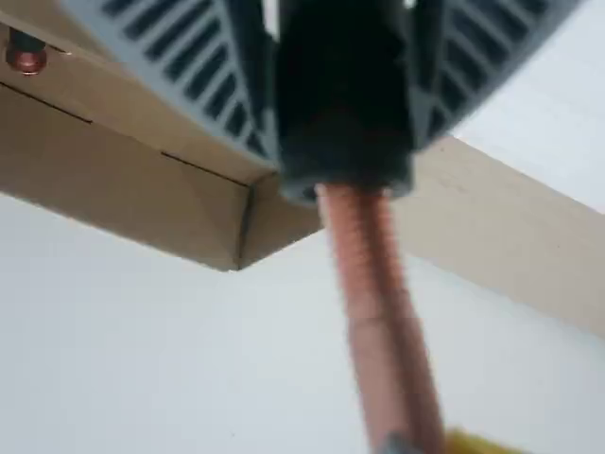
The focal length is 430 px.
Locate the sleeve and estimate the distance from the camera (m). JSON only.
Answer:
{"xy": [344, 94], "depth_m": 0.080}

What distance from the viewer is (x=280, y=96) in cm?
8.7

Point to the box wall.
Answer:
(143,161)

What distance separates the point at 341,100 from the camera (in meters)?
0.08
